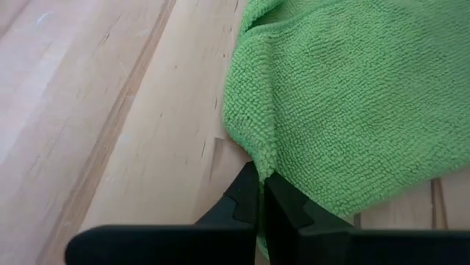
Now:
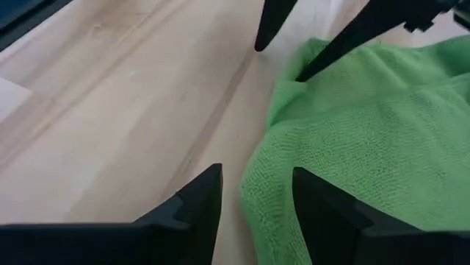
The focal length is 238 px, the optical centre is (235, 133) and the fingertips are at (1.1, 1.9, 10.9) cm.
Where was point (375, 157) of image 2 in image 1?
[360, 52]
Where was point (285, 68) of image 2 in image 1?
out of view
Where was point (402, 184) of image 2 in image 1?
[391, 76]
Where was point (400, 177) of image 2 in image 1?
[390, 68]
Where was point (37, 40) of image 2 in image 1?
out of view
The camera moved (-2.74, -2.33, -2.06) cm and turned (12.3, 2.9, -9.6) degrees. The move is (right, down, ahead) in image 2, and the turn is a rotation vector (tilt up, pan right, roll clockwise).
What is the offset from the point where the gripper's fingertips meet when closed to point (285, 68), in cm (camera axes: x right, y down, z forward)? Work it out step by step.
In image 1: out of view, so can't triangulate
Depth by eye ≈ 17.0 cm
Right of the camera = (x − centre x) × depth ÷ focal length = (285 − 235) × 17.0 ÷ 238 = 3.6 cm
Down from the camera = (y − centre y) × depth ÷ focal length = (68 − 133) × 17.0 ÷ 238 = -4.6 cm
Offset = (right, down, depth) − fingertips = (3.6, -4.6, 17.0) − (1.1, 1.9, 10.9) = (2.5, -6.5, 6.1) cm
Is that point where the fingertips would close? no
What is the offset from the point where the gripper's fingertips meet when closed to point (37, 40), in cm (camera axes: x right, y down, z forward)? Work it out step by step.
In image 1: out of view, so can't triangulate
Depth by eye ≈ 15.3 cm
Right of the camera ≈ -12.9 cm
Down from the camera ≈ -6.1 cm
Offset = (right, down, depth) − fingertips = (-12.9, -6.1, 15.3) − (1.1, 1.9, 10.9) = (-14.0, -8.0, 4.4) cm
Is that point where the fingertips would close? no
